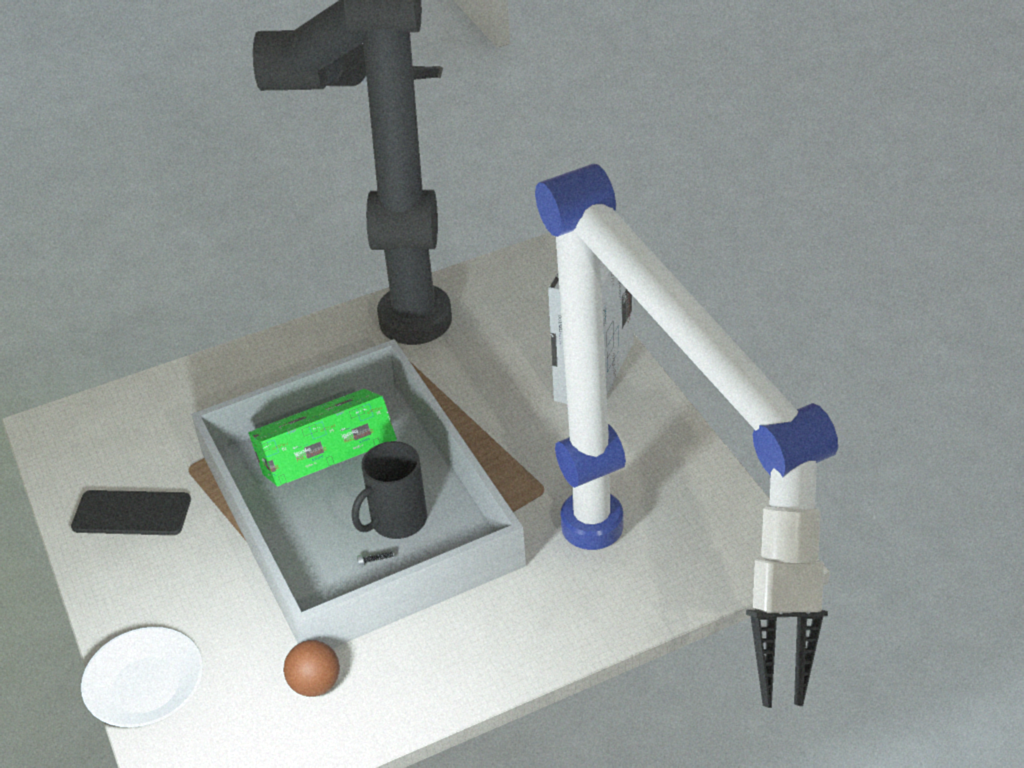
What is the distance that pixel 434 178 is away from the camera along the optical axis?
3.719 meters

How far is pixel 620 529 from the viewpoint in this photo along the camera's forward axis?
1997 mm

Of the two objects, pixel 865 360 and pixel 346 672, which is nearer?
pixel 346 672

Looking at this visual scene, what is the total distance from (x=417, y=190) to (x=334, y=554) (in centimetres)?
51.9

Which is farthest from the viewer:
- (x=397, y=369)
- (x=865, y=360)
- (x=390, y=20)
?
(x=865, y=360)

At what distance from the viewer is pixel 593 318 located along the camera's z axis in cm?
176.1

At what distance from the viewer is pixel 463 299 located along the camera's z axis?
93.20 inches

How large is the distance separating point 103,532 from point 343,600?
1.299 feet

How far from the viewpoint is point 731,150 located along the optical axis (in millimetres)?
3735

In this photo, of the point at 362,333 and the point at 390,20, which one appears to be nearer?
the point at 390,20

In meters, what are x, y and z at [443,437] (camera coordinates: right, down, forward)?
(-0.092, 0.072, 2.095)

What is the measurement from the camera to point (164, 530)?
2050mm

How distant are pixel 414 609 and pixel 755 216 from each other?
73.63 inches

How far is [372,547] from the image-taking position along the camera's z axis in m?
2.014

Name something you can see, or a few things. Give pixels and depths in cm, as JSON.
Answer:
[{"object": "mug", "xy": [395, 499], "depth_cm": 197.0}, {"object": "box", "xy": [322, 436], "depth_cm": 204.5}]

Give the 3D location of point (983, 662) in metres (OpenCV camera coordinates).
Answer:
(0.796, 0.470, 2.637)

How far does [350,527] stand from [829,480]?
1221 mm

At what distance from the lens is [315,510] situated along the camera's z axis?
2.066m
